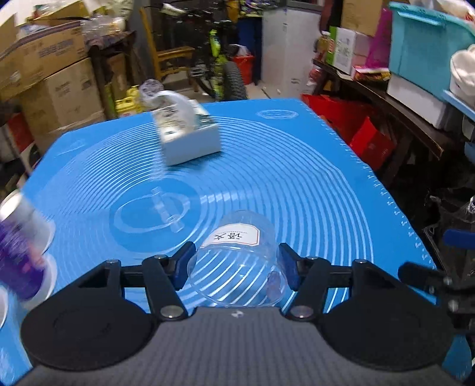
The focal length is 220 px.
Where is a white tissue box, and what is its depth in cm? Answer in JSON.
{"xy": [187, 131], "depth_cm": 31.4}
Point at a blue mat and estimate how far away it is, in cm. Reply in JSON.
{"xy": [297, 178], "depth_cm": 31.0}
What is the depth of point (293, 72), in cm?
128.6
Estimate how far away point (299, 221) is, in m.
0.253
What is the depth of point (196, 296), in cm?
18.8
